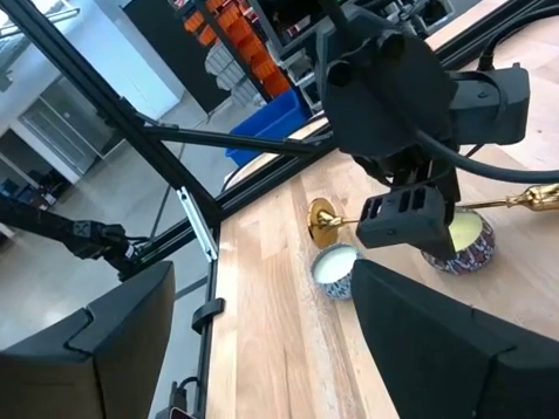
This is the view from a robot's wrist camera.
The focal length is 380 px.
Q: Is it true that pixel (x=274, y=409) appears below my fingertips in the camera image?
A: Yes.
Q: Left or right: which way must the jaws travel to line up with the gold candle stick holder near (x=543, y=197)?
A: The gold candle stick holder near (x=543, y=197)? right.
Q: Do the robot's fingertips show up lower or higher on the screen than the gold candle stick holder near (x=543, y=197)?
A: The robot's fingertips are lower in the photo.
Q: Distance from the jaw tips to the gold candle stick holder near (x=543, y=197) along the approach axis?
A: It's 21.0 cm.
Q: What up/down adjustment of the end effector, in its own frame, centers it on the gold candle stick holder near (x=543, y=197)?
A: Shift 4.6 cm down.
